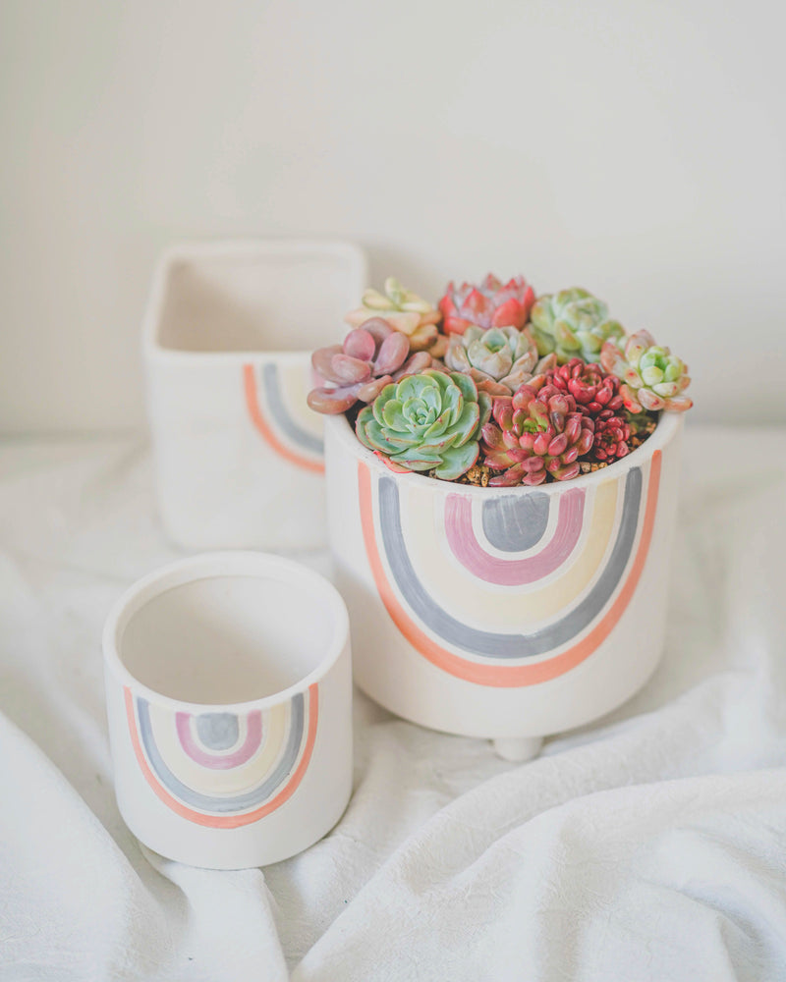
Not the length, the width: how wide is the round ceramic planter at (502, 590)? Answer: ~12.5 centimeters
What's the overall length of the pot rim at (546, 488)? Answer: ~13.6 centimeters
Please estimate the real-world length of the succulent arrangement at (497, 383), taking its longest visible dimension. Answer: ~14.4 centimeters
